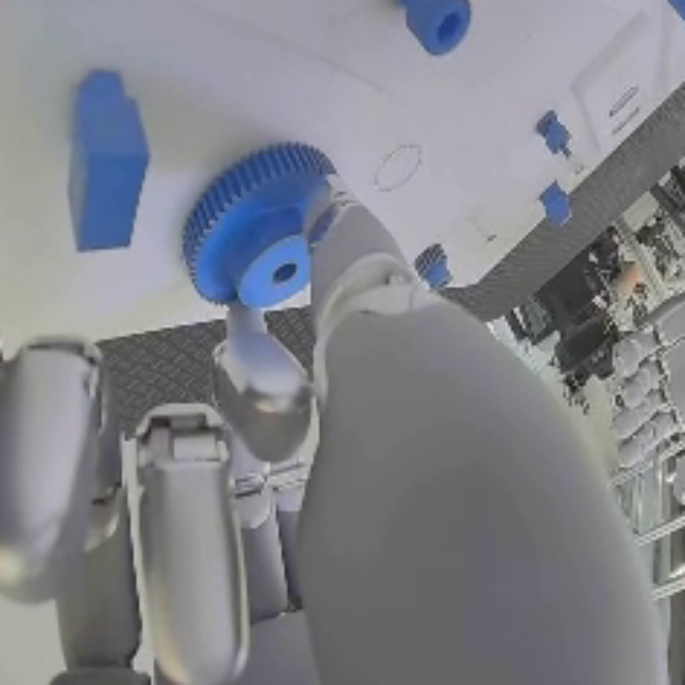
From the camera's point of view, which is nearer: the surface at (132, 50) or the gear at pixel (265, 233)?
The surface at (132, 50).

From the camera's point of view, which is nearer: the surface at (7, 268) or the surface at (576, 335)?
The surface at (7, 268).

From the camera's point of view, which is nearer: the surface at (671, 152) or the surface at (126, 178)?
The surface at (126, 178).

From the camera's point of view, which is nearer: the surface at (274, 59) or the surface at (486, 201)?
The surface at (274, 59).

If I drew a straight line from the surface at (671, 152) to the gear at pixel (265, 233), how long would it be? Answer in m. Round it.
0.59 m.

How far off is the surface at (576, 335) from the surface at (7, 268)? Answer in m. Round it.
1.93 m.

